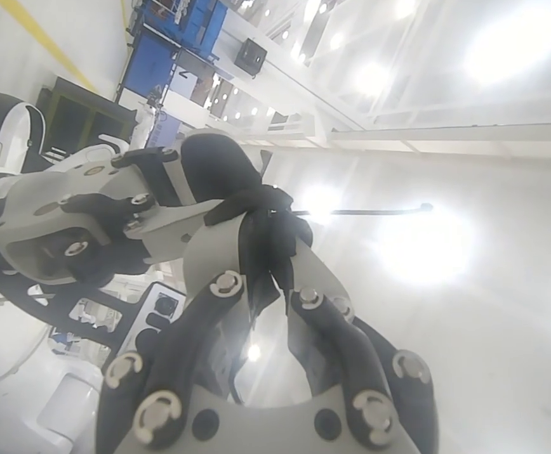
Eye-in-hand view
> Find the distance between pixel x=289, y=2 and the camera.
That's 7.52 m.
> i need the depth for pixel x=52, y=24
Roughly 2.33 m from the viewpoint.
> If I'm looking through this camera, how far away is pixel x=447, y=343?
Pixel x=447, y=343 sits about 5.32 m away.
> What's the range from the camera to pixel x=523, y=270?
Roughly 4.62 m from the viewpoint.
> Depth estimate for pixel x=411, y=182, please.
Approximately 6.60 m.
> Length of the straight line joining pixel x=523, y=270 and pixel x=418, y=162?
Approximately 3.03 m.
